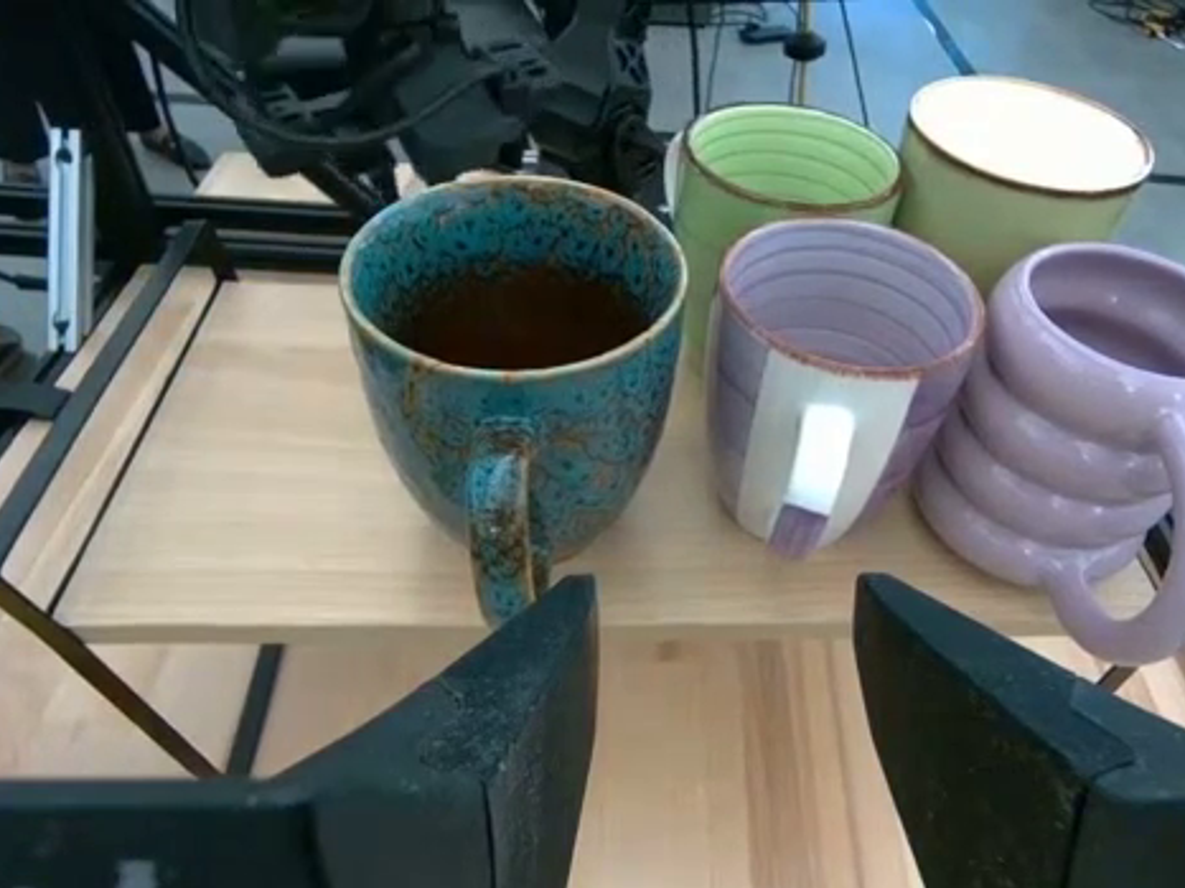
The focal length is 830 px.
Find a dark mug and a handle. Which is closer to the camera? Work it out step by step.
Dark mug: at (514, 276), depth ≈ 27.7 cm
Handle: at (507, 545), depth ≈ 19.6 cm
Compare the depths: 19.6 < 27.7
Closer: handle
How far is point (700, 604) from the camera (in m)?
0.301
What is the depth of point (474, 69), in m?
0.413
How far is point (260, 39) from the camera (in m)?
0.397
